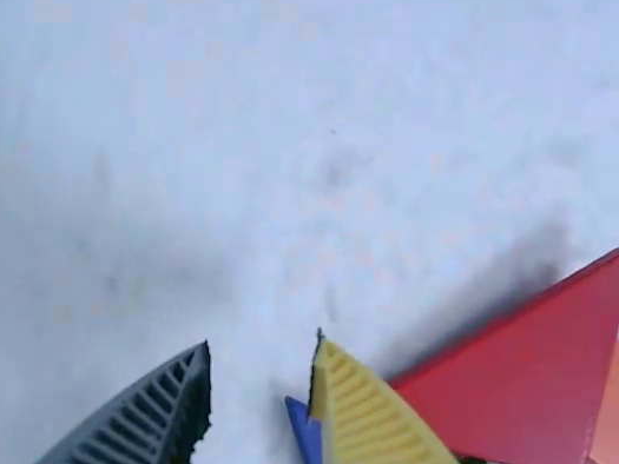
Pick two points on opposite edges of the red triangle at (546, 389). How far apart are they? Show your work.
True size ≈ 4.4 cm
Endpoints: (504, 316), (586, 458)
Size in pixels = √((586 − 504)² + (458 − 316)²) = 164 px
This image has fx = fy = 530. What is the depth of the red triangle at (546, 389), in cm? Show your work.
Depth = focal length × true size / size in pixels = 530 × 4.4 / 164 = 14.2 cm
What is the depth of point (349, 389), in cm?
10.8
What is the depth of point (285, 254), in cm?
15.3
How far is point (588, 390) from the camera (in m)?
0.142
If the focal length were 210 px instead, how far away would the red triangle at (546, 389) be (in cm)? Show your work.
Depth = focal length × true size / size in pixels = 210 × 4.4 / 164 = 5.6 cm
